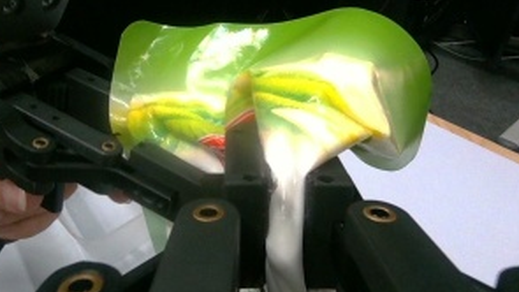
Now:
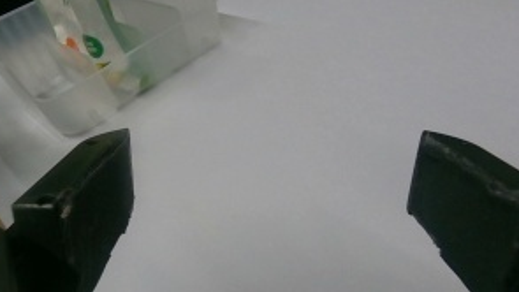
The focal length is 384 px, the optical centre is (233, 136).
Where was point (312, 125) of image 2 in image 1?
out of view
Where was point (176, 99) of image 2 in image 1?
hidden
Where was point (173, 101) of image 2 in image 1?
hidden
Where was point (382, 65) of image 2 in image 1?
hidden
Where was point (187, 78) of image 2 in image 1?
hidden
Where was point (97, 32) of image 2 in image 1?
hidden
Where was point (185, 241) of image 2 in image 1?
out of view
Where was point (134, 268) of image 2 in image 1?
out of view
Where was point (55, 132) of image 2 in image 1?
[84, 252]
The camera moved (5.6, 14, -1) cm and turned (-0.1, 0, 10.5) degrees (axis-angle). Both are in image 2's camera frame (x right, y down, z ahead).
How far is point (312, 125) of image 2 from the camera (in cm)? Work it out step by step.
Match in image 1: out of view, so can't triangulate
Estimated depth ≈ 31.5 cm
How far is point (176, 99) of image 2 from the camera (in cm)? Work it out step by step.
Match in image 1: hidden, so can't triangulate
Estimated depth ≈ 38.4 cm
